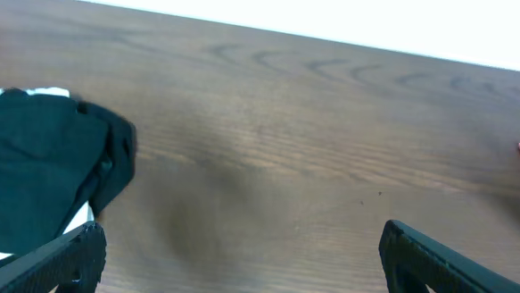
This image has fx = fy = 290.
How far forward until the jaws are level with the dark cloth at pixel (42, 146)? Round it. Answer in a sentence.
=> In the pointing direction, the distance still to close between the jaws and the dark cloth at pixel (42, 146) is 19 cm.
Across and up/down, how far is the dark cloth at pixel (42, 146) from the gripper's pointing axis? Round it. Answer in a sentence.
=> Aligning the claw with the dark cloth at pixel (42, 146) in the gripper frame takes 20 cm left and 7 cm down.
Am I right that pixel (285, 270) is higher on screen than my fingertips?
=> No.
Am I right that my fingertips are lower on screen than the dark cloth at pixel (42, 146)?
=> Yes.
